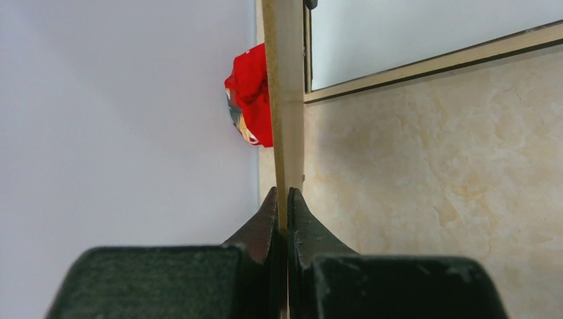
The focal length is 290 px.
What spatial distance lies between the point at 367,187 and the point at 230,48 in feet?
1.658

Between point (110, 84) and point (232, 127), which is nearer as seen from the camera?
point (110, 84)

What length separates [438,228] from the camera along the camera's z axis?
402 mm

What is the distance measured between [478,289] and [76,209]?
660 millimetres

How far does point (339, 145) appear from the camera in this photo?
1.775 feet

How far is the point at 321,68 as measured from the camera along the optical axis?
573 millimetres

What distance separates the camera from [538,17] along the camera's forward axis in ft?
1.037

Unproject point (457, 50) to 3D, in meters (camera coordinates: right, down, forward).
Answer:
(0.230, -0.147, 0.382)

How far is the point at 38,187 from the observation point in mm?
503

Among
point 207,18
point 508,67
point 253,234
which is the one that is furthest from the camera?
point 207,18

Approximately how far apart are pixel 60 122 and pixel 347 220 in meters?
0.559

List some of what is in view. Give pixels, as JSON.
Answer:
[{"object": "sheet", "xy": [285, 100]}]

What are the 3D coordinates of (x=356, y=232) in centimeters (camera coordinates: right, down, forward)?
(12.5, 13.1, 51.3)

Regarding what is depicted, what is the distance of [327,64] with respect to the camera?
1.840 feet

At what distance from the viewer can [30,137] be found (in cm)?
49.7

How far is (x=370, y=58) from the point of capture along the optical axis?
48.7 cm

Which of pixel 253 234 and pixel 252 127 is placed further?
pixel 252 127

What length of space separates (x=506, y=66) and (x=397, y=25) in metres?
0.171
